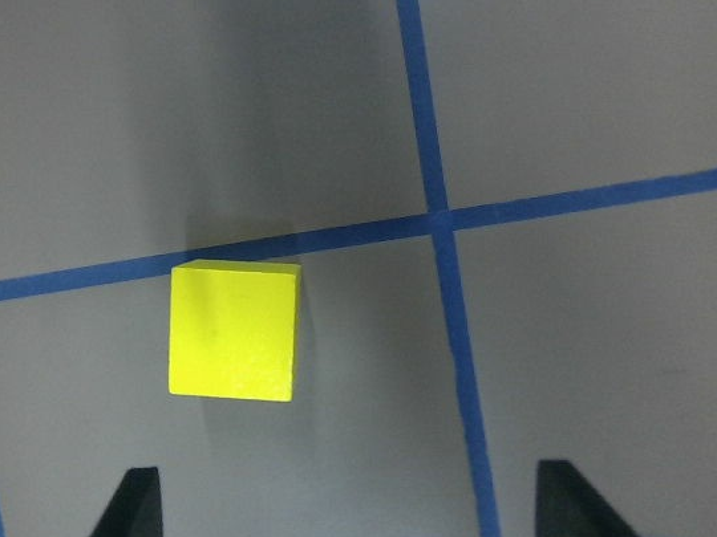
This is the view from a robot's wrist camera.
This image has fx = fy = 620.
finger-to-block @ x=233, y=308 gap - 9.8 centimetres
